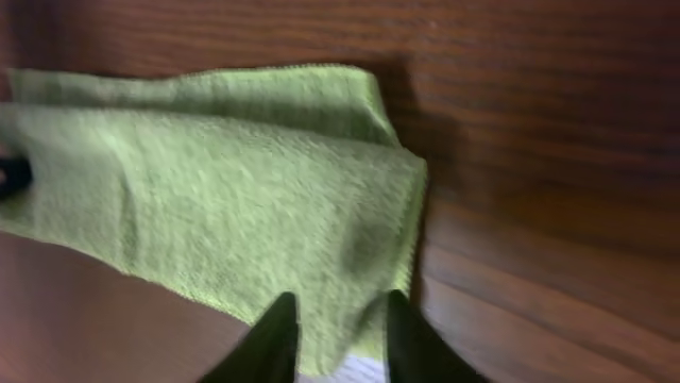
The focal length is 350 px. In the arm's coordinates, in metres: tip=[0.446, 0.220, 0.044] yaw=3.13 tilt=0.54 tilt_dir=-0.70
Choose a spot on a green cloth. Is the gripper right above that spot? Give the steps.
Green cloth: at (230, 180)
Where the gripper would land: (372, 281)
Gap right in the picture ~ -0.066 m
Gap up in the picture ~ 0.033 m
Picture right, in the arm's axes = (cos(yaw), sin(yaw)) = (cos(3.13), sin(3.13)) = (-1.000, 0.012)
Picture up, in the arm's axes = (-sin(yaw), cos(yaw)) = (-0.012, -1.000)
Move = gap right * picture right + gap up * picture up = -0.066 * (-1.000, 0.012) + 0.033 * (-0.012, -1.000) = (0.066, -0.034) m
New position = tip + move = (0.446, 0.220) + (0.066, -0.034) = (0.512, 0.186) m
Distance to move = sqrt(0.066**2 + (-0.034)**2) = 0.074 m
Lined up (within 0.02 m)? 0.074 >= 0.02, so no
